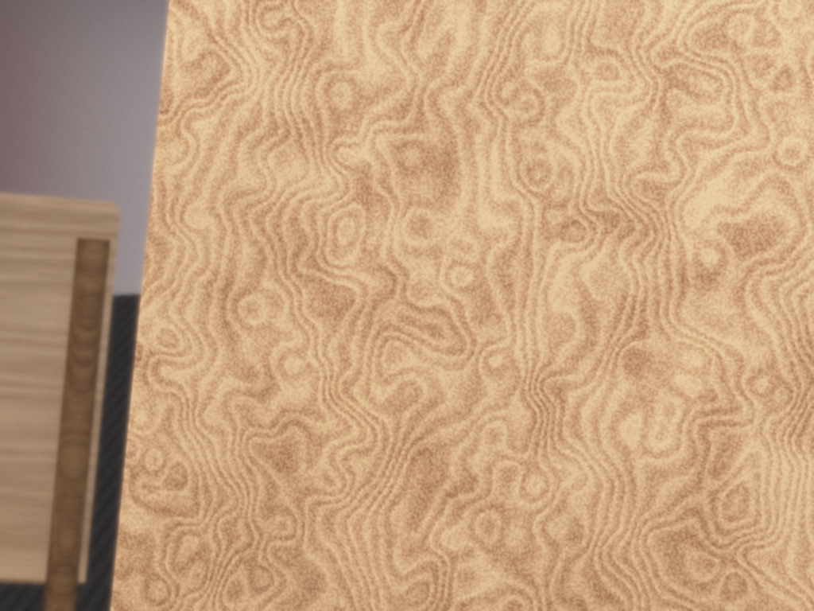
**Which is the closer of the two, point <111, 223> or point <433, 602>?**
point <433, 602>

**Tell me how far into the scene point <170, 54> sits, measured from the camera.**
654 mm

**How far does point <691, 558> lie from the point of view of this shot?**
639 mm

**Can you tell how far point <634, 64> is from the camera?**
625 mm

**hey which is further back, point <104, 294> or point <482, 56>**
point <104, 294>

